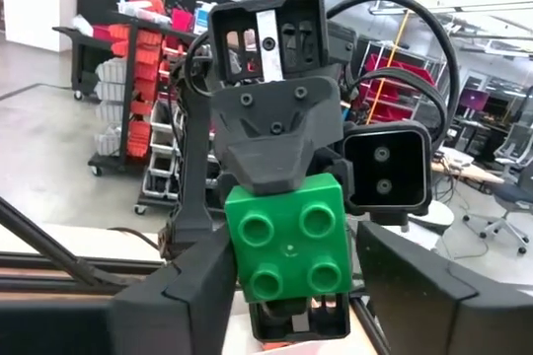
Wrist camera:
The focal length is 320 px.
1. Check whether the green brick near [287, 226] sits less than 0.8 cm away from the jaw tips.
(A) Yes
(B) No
B
